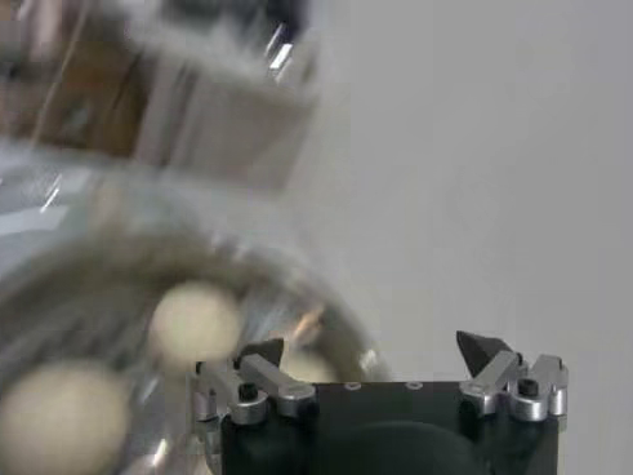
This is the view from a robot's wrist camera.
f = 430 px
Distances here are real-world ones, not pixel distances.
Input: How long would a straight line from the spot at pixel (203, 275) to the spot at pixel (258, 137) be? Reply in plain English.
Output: Estimated: 73.1 cm.
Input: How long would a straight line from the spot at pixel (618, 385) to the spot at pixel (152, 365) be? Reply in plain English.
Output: Estimated: 43.5 cm.
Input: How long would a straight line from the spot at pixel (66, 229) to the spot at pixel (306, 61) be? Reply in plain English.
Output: Estimated: 54.9 cm.
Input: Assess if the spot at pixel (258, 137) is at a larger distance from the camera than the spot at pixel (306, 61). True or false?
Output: True.
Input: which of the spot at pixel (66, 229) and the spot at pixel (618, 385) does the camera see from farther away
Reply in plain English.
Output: The spot at pixel (66, 229) is further away.
